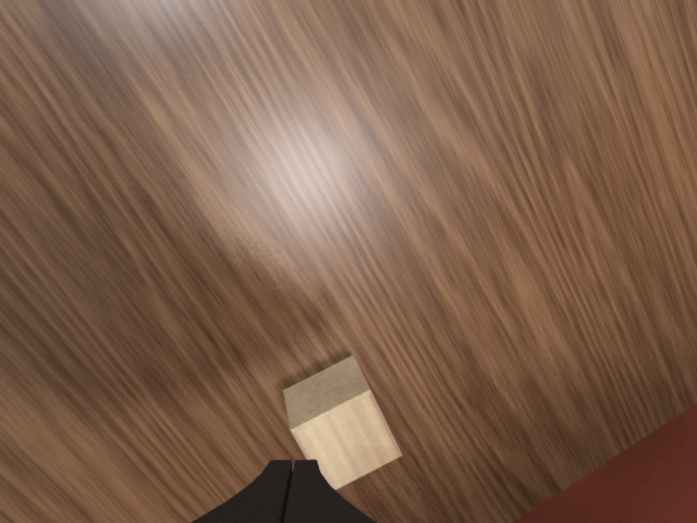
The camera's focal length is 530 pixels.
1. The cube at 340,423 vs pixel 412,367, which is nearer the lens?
cube at 340,423
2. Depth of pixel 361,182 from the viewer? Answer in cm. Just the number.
18
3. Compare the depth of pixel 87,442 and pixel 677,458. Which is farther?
pixel 677,458
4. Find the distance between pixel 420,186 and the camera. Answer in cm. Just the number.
18
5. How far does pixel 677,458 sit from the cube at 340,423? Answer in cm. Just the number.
15
